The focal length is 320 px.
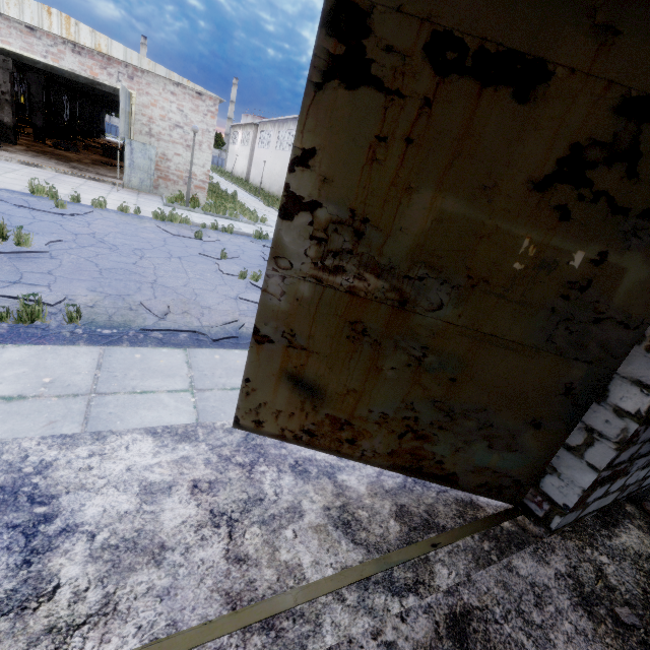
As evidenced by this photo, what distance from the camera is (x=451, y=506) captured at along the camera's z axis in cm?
295

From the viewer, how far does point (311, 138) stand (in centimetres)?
208

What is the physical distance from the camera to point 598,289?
2.29 m

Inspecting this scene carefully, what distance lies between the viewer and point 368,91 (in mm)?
1966

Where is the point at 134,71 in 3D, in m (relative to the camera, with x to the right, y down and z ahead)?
(-8.19, -10.90, 13.98)

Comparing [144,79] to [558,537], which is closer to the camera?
[558,537]

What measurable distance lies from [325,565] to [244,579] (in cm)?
53

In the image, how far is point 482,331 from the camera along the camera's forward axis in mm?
2471

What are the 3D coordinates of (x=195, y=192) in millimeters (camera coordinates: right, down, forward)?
(-6786, -6946, 17031)

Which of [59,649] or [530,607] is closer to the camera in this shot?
[59,649]

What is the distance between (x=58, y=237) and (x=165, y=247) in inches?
88.6

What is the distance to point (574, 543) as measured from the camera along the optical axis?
2.90m

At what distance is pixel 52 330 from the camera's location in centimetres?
421

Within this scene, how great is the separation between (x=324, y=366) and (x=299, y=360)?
215 mm

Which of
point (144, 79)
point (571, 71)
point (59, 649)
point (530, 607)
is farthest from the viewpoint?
point (144, 79)

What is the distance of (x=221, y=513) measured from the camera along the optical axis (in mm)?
2406

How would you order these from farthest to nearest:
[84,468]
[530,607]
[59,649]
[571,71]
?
[84,468], [530,607], [571,71], [59,649]

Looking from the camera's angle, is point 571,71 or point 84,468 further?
point 84,468

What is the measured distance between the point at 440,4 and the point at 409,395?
2.54m

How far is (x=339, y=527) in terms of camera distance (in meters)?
2.48

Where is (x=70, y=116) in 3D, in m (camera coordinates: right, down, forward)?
(-23.86, -19.58, 30.48)

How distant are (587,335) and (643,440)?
1.12m

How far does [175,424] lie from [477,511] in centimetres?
305
